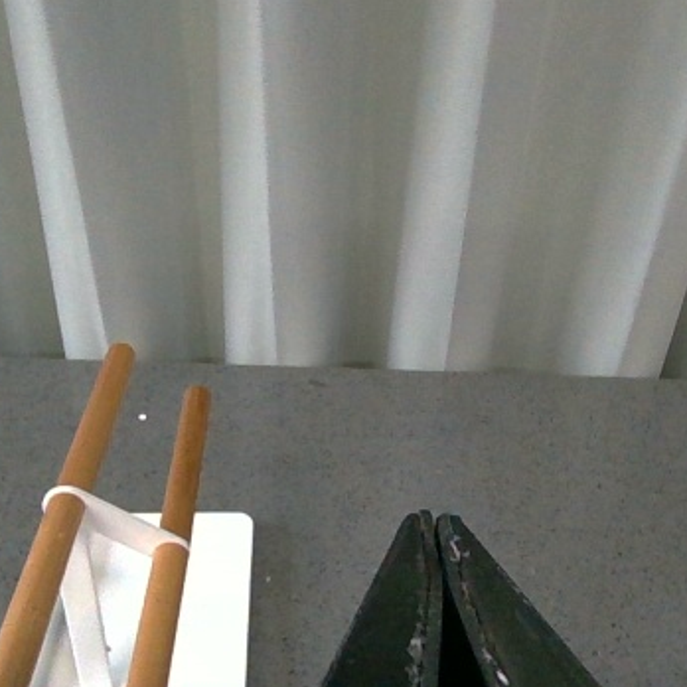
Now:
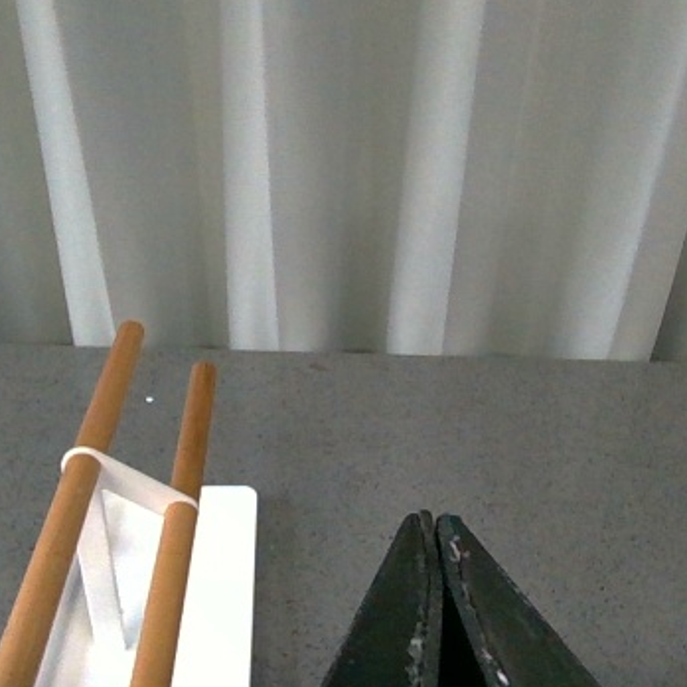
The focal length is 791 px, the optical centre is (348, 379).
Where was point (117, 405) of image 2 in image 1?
[105, 434]
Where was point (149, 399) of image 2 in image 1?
[141, 417]
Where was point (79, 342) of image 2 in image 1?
[71, 355]
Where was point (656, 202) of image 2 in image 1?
[669, 216]
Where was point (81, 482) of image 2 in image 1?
[63, 526]
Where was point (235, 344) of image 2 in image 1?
[232, 358]
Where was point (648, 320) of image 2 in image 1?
[658, 337]
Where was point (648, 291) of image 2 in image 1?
[659, 306]
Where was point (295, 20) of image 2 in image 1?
[295, 26]
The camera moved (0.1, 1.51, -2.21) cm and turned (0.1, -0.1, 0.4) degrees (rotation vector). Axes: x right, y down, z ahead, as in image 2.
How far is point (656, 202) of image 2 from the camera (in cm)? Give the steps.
Same point in image 1: (669, 216)
Lens distortion: small
Corrected for the turn = (669, 216) rotated by (-0.1, 0.1, -0.4) degrees = (669, 215)
Disparity in x = 669 - 656 = 13 px
Pixels from centre = 669 - 348 = 321 px
Depth = (focal length · move right - pixels from centre · move ahead) / disparity = (791 · 0.1 - 321 · (-2.21)) / 13 = (79.1 - (-709.41)) / 13 = 788.51 / 13 = 60.7 cm
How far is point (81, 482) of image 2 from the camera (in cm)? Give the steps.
Same point in image 1: (63, 526)
Lens distortion: small
Corrected for the turn = (63, 526) rotated by (-0.1, 0.1, -0.4) degrees = (66, 529)
Disparity in y = 529 - 482 = 47 px
Pixels from centre = 529 - 379 = 150 px
Depth = (focal length · move down - pixels from centre · move ahead) / disparity = (791 · 1.51 - 150 · (-2.21)) / 47 = (1194.41 - (-331.5)) / 47 = 1525.91 / 47 = 32.5 cm
